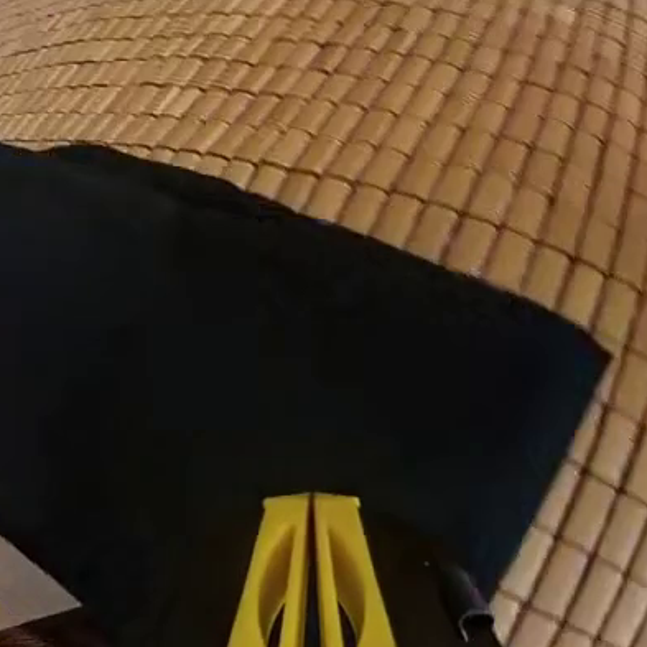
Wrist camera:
closer to camera: the point at (310,242) or the point at (262,135)?
The point at (310,242) is in front.
How far is the point at (321,277) beyond the point at (583,430) as seen from the camera? Round it.
The point at (321,277) is farther by 0.06 m.
distance from the point at (521,144) to the point at (535,211)? Round it.
roughly 0.07 m
Estimate depth: the point at (535,211). Round it.
Maybe 0.30 m.
Compute the depth of the point at (440,259) in camera coordinates. Round it.
The point at (440,259) sits about 0.29 m away.
Find the distance between the point at (310,242) and the point at (583,430). Round it.
roughly 0.20 m
Quick sanity check: the point at (521,144) more than 0.1 m out from the camera? (yes/no)
yes
